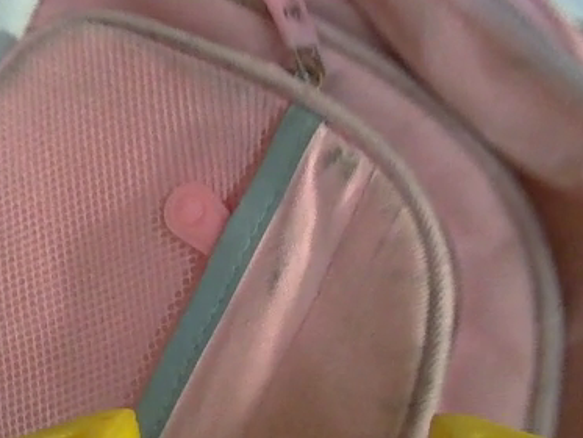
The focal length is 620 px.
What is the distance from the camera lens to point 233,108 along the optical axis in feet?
0.486

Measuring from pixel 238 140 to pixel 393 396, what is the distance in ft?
0.221

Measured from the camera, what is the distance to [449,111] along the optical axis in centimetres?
14.5

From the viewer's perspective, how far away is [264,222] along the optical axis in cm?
13.8

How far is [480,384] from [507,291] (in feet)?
0.067

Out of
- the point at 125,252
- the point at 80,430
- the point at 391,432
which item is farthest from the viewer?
the point at 125,252

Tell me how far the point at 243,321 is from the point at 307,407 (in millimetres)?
23

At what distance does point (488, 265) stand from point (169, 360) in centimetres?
7.4

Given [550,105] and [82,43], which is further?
[82,43]

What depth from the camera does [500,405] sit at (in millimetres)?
131

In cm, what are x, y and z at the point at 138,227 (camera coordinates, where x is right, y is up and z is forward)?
(-3.7, -0.2, 14.8)

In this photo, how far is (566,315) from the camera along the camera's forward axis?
13.4 centimetres

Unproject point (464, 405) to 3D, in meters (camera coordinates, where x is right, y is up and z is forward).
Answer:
(0.037, -0.039, 0.131)

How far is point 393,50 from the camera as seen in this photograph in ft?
0.501

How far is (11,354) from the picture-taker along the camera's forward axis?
15.0 cm

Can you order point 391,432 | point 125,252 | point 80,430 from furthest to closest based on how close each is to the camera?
point 125,252 > point 391,432 > point 80,430

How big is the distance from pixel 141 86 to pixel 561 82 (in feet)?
0.318

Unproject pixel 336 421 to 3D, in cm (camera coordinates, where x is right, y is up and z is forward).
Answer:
(0.9, -4.2, 13.0)

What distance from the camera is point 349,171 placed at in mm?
140

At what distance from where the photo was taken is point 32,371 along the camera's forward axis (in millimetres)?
148

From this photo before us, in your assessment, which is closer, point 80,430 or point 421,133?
point 80,430

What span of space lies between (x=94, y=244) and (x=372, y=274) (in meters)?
0.068

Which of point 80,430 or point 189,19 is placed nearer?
point 80,430
